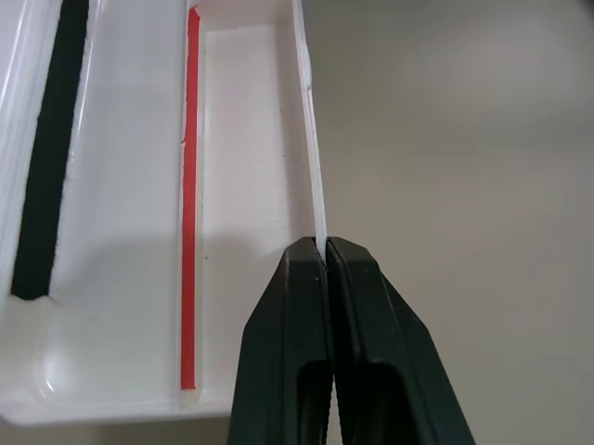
Give me the range from the camera to the spot at pixel (267, 161).
Answer: 0.136m
The spot at pixel (203, 280) or the spot at pixel (243, 41), farther from camera?
Answer: the spot at pixel (243, 41)
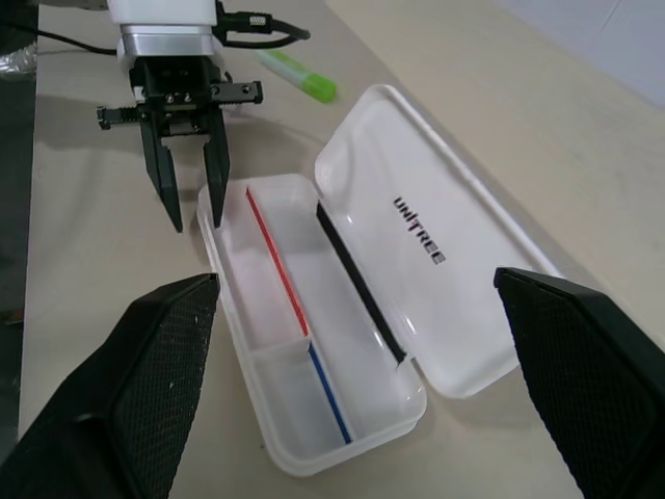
Give me the range from the camera to the spot at pixel (610, 336).
Answer: 0.065m
The spot at pixel (466, 127) or the spot at pixel (173, 250), farther from camera?
Answer: the spot at pixel (466, 127)
